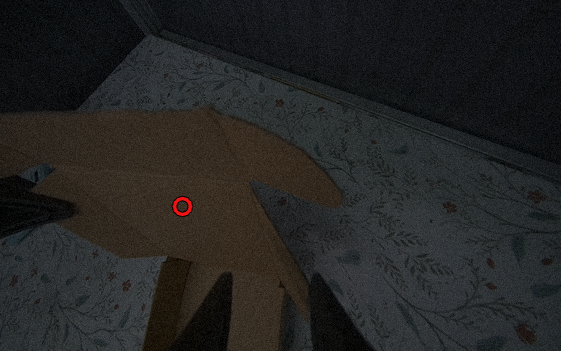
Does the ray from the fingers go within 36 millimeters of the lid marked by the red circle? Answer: no
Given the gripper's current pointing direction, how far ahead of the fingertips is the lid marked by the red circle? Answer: 54 millimeters
